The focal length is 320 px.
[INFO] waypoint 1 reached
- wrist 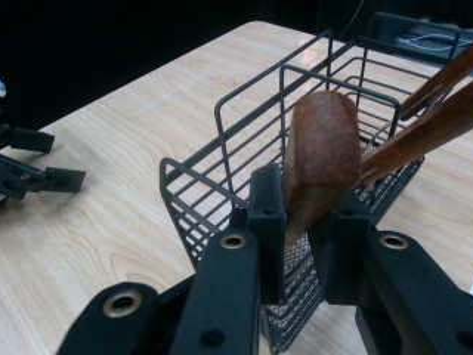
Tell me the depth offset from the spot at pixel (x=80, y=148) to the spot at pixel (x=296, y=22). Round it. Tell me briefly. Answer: 102 centimeters, approximately.
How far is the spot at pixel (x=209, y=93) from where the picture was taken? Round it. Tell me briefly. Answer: Somewhere near 46 centimeters.
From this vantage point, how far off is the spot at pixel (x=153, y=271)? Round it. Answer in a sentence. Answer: The depth is 28 centimeters.
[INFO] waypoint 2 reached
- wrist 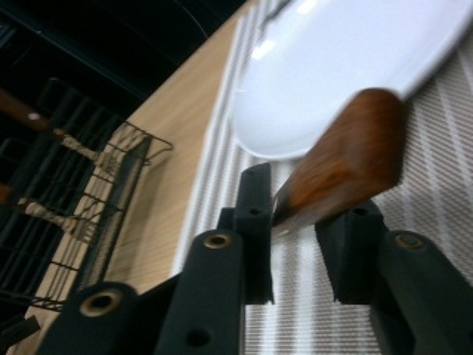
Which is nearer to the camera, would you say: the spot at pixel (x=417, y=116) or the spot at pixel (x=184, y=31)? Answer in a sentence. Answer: That's the spot at pixel (x=417, y=116).
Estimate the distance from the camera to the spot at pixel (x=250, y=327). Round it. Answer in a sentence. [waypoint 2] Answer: It's about 18 centimeters away.
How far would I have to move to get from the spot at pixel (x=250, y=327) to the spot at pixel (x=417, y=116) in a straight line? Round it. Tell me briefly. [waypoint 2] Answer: Around 14 centimeters.
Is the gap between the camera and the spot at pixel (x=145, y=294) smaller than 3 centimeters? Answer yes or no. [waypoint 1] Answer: No.
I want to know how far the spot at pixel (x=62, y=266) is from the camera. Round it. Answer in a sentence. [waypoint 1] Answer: Its depth is about 29 centimeters.
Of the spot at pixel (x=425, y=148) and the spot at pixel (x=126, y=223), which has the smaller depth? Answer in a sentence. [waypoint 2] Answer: The spot at pixel (x=425, y=148) is closer to the camera.
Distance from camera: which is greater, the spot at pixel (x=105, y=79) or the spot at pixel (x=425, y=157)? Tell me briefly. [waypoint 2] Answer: The spot at pixel (x=105, y=79), by depth.
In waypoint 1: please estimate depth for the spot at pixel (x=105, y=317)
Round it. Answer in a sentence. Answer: Its depth is about 6 centimeters.
